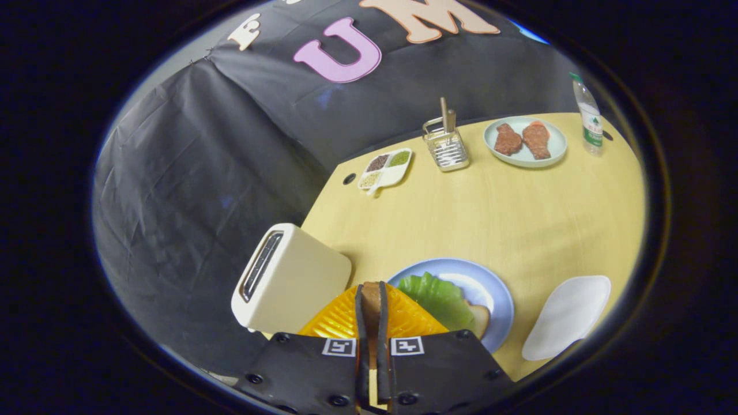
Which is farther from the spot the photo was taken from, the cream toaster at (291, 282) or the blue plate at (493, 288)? the cream toaster
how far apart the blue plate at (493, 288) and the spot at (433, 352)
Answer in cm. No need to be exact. roughly 20cm
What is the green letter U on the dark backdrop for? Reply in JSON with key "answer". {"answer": "The letter U is purple, not green, and its purpose isn't clear; it may just be decoration."}
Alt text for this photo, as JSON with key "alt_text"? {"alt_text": "Wide-angle view past a gripper of a wooden-looking table with a toaster, plates of food, a condiment tray and a bottle"}
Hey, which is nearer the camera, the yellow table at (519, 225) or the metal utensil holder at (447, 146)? the yellow table
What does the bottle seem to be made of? It seems to be made of clear plastic.
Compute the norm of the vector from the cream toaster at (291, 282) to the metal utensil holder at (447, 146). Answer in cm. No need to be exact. roughly 40cm
